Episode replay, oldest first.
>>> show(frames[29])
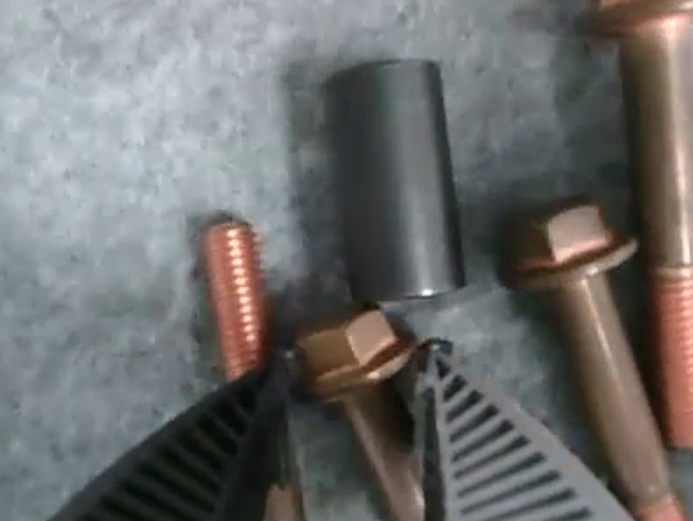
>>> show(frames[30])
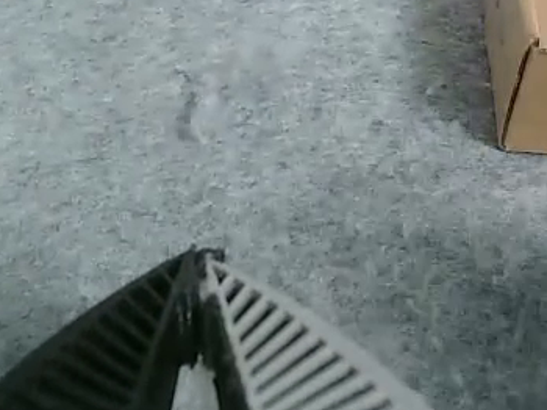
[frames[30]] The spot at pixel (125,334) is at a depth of 11 cm.
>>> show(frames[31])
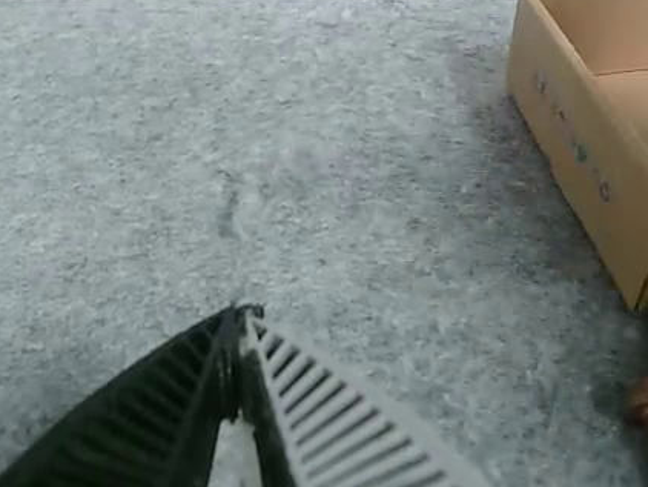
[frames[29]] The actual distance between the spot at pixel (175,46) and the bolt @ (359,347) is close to 6 cm.
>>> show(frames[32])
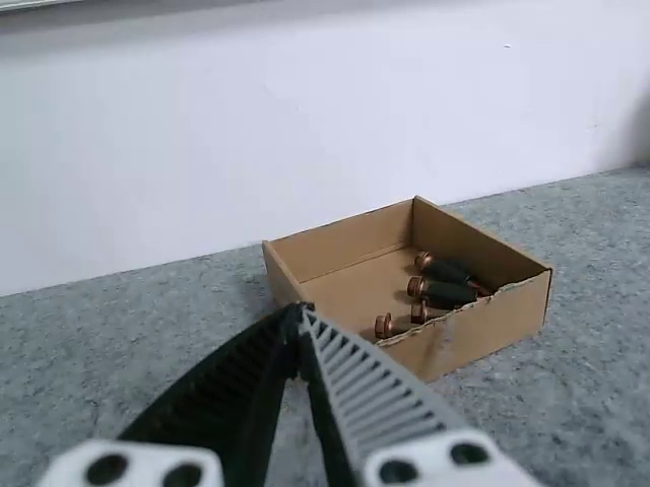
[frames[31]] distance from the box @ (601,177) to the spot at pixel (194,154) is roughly 18 cm
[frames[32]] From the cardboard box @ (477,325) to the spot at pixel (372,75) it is 27 cm.
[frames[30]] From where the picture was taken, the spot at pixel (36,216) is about 26 cm away.
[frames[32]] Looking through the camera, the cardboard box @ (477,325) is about 28 cm away.
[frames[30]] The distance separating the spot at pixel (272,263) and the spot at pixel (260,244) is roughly 1 cm.
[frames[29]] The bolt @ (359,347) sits 12 cm from the camera.
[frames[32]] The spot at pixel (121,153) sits 42 cm from the camera.
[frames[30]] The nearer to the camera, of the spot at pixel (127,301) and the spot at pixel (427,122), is the spot at pixel (127,301).
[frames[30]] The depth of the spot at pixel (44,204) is 27 cm.
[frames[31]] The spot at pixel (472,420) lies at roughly 23 cm from the camera.
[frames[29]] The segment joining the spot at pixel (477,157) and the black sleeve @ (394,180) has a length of 2 cm.
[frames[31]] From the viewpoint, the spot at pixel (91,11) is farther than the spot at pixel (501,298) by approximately 18 cm.
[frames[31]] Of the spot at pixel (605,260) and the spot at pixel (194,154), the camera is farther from the spot at pixel (194,154).
